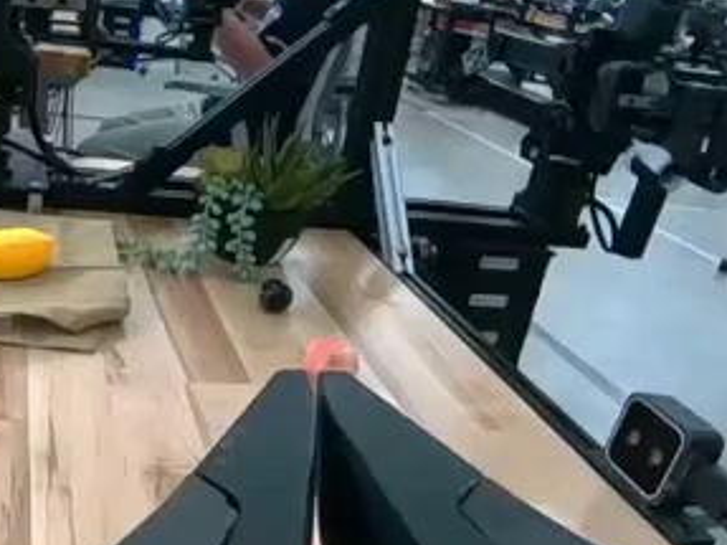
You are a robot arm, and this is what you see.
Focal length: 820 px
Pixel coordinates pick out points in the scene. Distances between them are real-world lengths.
The spot at (596,361) and the spot at (322,437) sit about 307 cm from each other.
The spot at (670,62) and the spot at (322,498) sit about 77 cm from each other.
The spot at (120,267) and the spot at (545,330) sit about 273 cm from each other.
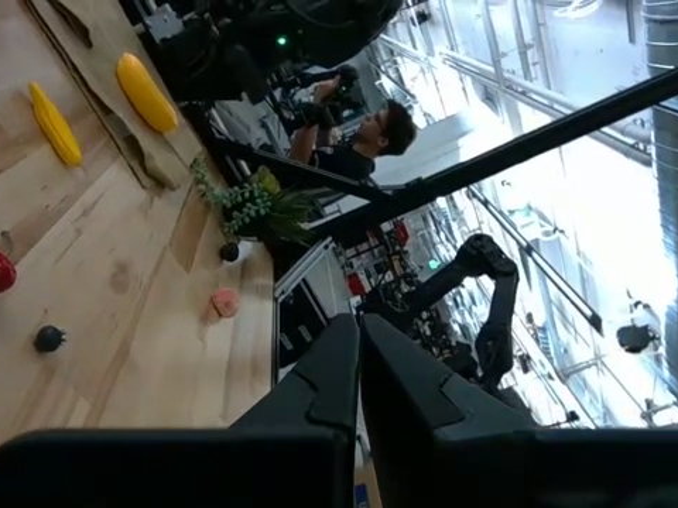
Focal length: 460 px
The spot at (516,240) and the spot at (593,83) sit about 155 cm from each other.
The spot at (565,141) and the spot at (91,65) sit about 70 cm from each other.
The spot at (609,210) and the spot at (119,404) sit about 395 cm from each other.
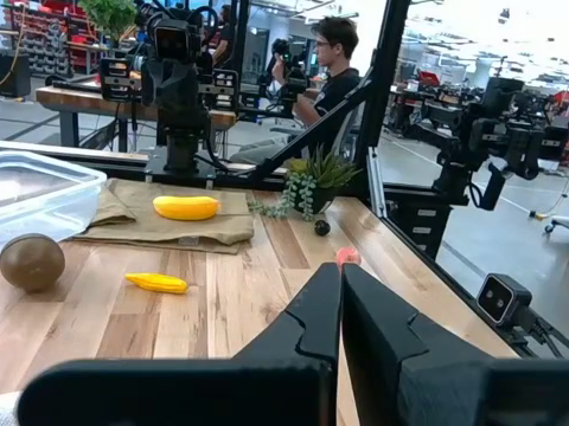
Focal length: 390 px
The spot at (473,56) and the spot at (402,285) sit about 445 cm from each other.
The spot at (494,113) and the spot at (57,170) sit about 76 cm from each other.
The spot at (197,144) and the spot at (293,336) sit about 72 cm from each other.
